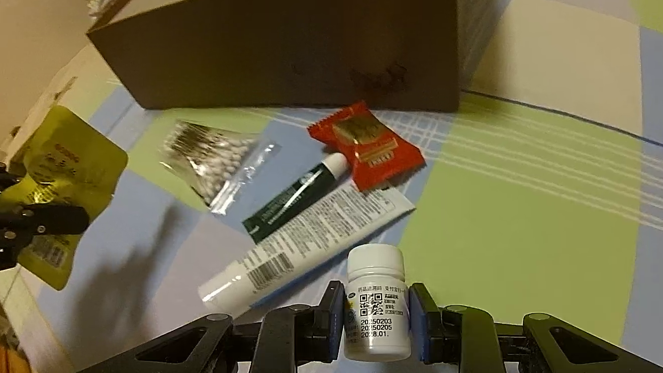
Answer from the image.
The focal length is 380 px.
To reach the small white pill bottle, which is stationary, would the box at column 287, row 56 move closer to the camera or farther from the camera?
=> closer
The sachet: which way does the box at column 287, row 56 have to move to get there, right or left?
=> left
Compared with the box at column 287, row 56, is the sachet farther from the camera or closer to it?
=> closer
Would a person carrying the small white pill bottle over to the sachet have to move it toward the right or the left side of the photo?
=> left
I'm curious, is the small white pill bottle wider than 5 centimetres? True or false?
=> false
Judging by the image, which way, down or up, should the sachet go to reach the small white pill bottle?
=> down
